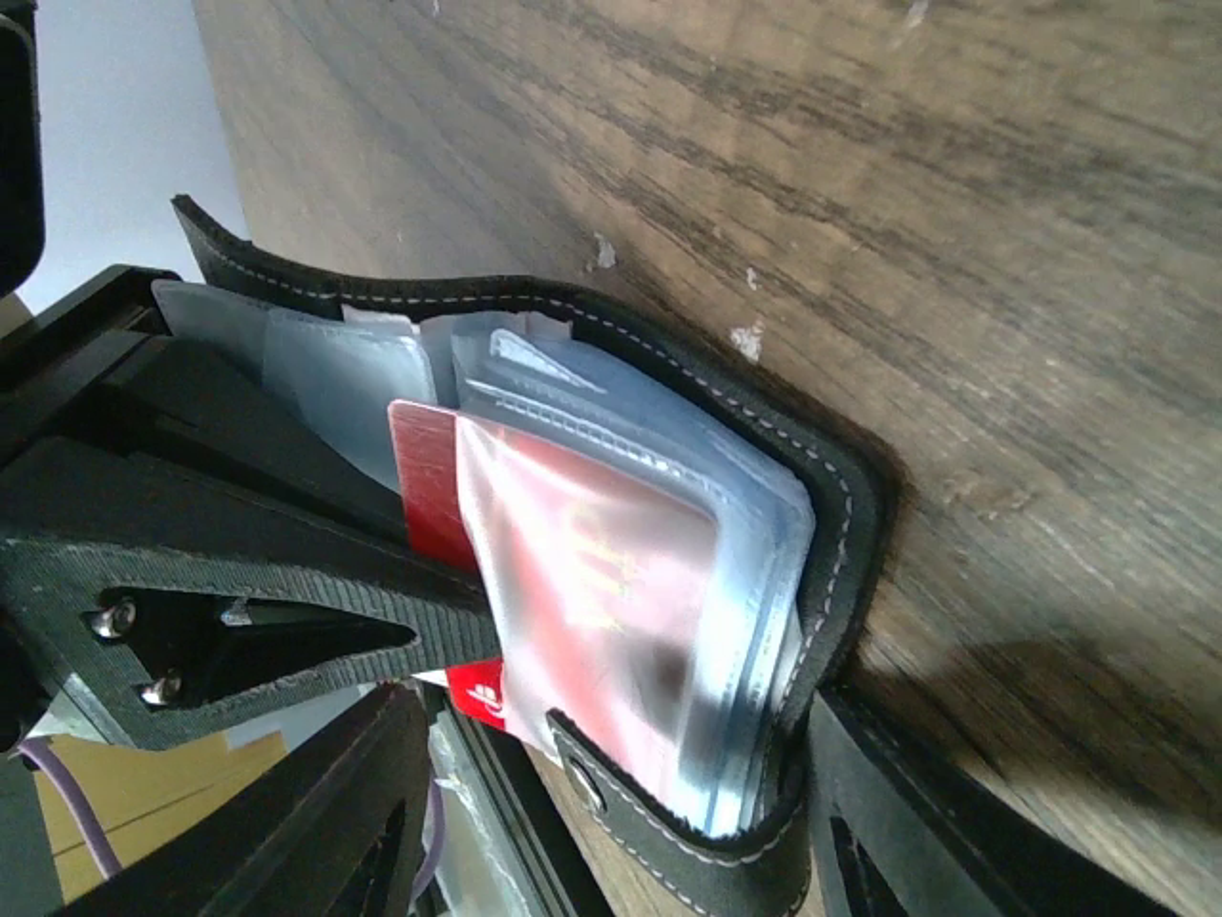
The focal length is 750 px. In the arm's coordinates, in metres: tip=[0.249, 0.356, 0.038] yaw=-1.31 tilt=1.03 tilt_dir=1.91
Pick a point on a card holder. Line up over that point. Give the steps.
Card holder: at (753, 870)
Where the gripper would land: (679, 699)
Gap right in the image ≈ 0.019 m
Gap up in the image ≈ -0.009 m
Image right, in the arm's axes = (cos(yaw), sin(yaw)) = (cos(-1.31), sin(-1.31)) = (0.258, -0.966)
Image up, in the arm's axes = (-sin(yaw), cos(yaw)) = (0.966, 0.258)
Move = gap right × image right + gap up × image up = 0.019 × (0.258, -0.966) + (-0.009) × (0.966, 0.258) = (-0.004, -0.021) m
New position = tip + move = (0.249, 0.356) + (-0.004, -0.021) = (0.245, 0.335) m
Length of the move = √((-0.004)² + (-0.021)²) = 0.021 m
Lined up before moving (within 0.02 m)? 0.021 ≥ 0.02, so no
